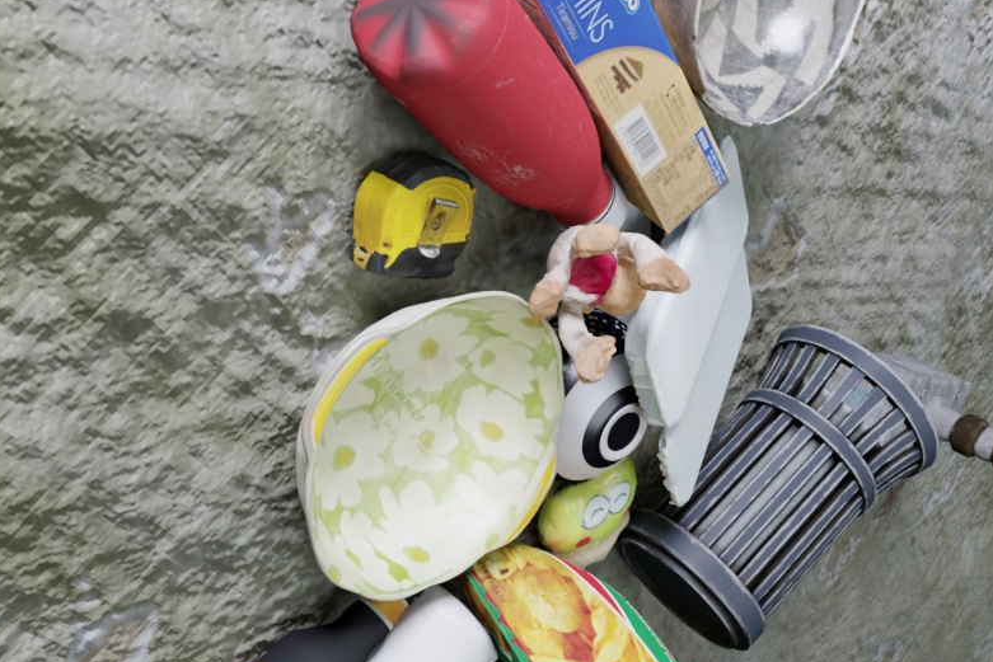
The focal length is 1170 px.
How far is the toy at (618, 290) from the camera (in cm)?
67.4
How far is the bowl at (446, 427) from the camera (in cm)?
66.9
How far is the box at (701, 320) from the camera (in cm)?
81.1
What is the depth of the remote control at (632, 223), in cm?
78.1
